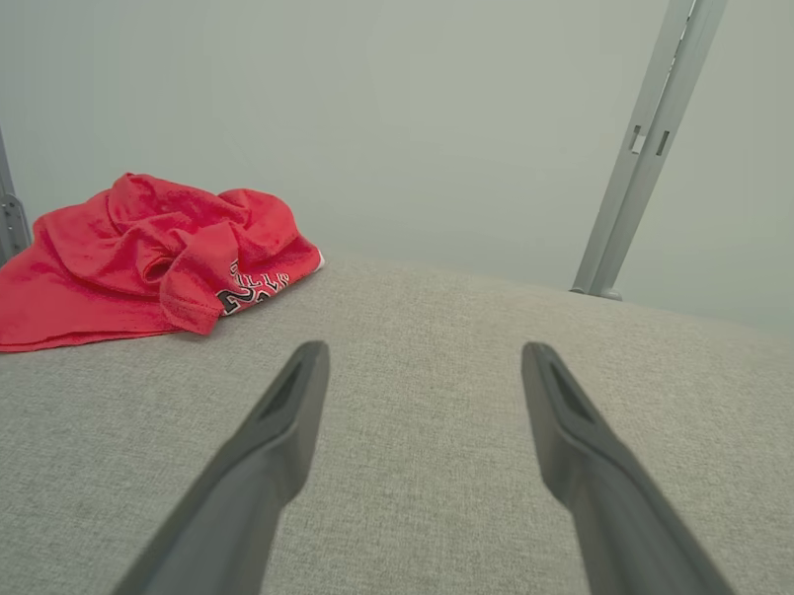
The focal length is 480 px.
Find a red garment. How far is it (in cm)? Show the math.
Location: (148, 260)
Edges: (0, 269), (307, 240)
Span in the image = sqrt((307 - 0)**2 + (269 - 240)**2) = 308 px
Real span ~ 22.9 cm
Distance = focal length * real span / span in the image = 480 * 22.9 / 308 = 35.7 cm
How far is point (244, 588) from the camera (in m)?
0.07
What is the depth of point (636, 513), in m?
0.07
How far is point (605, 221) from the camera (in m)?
0.75
